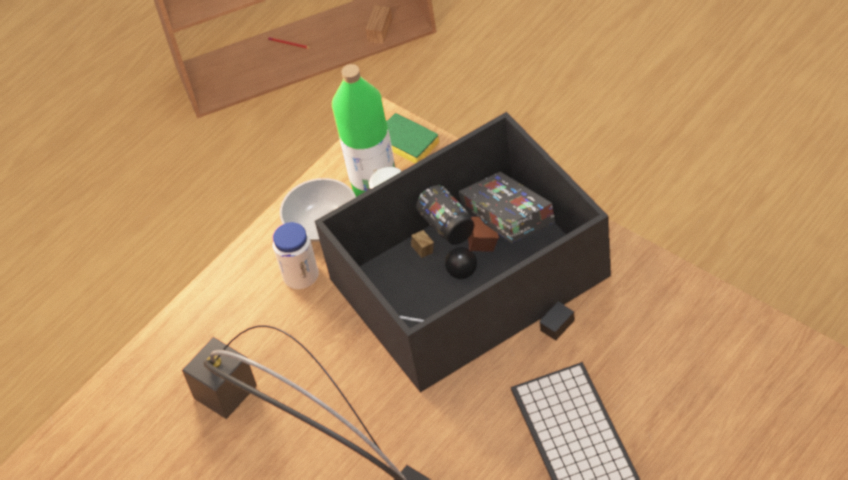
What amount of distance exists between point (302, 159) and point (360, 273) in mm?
1440

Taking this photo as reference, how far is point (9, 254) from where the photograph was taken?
409.3 cm

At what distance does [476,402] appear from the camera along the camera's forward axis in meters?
2.79

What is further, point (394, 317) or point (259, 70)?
point (259, 70)

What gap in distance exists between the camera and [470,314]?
9.000ft

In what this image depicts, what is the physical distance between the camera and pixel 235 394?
2.81 meters

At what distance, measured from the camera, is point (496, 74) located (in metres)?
4.27

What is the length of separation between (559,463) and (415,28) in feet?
6.42

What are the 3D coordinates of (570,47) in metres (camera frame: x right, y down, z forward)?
(0.377, -0.496, 4.302)

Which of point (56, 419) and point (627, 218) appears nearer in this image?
point (56, 419)

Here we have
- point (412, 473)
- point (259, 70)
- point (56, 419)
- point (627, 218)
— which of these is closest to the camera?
point (412, 473)

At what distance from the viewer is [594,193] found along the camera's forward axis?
13.113 feet

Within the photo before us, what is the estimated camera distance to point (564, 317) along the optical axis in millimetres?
2840

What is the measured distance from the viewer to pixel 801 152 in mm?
4000

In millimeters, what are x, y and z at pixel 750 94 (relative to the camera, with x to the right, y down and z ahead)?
(808, -360, 4132)

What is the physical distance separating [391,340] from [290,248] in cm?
24.9

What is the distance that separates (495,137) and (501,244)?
0.19 m
